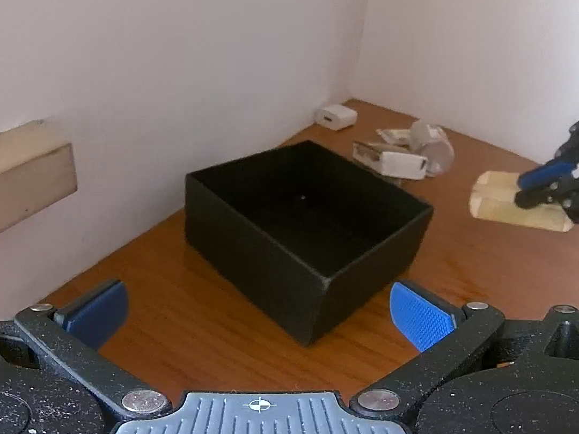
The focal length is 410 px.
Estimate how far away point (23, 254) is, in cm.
20.3
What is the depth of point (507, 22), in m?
0.492
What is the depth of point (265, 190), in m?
0.350
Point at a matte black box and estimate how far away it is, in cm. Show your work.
Pixel: (310, 234)
Edges: (234, 160), (381, 288)
Size in the image = sqrt((381 - 234)^2 + (288 - 160)^2) = 195 px
Physical size: about 14.8 cm
Depth = focal length * physical size / size in the image = 410 * 14.8 / 195 = 31.1 cm
